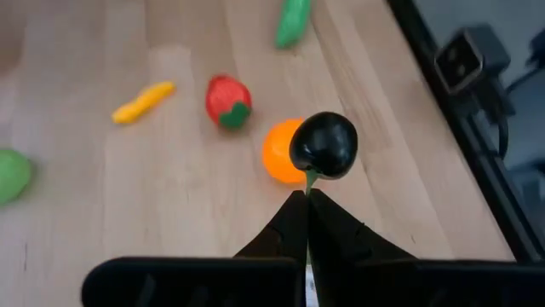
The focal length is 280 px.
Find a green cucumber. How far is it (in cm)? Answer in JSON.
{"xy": [294, 21], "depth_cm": 28.3}
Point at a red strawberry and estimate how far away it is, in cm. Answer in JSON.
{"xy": [228, 102], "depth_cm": 23.2}
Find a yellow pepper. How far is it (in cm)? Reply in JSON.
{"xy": [143, 101], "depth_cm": 26.9}
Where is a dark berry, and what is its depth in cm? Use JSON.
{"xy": [324, 145], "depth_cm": 9.8}
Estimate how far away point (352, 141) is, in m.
0.100
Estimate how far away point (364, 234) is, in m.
0.070
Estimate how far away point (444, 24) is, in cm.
31.7
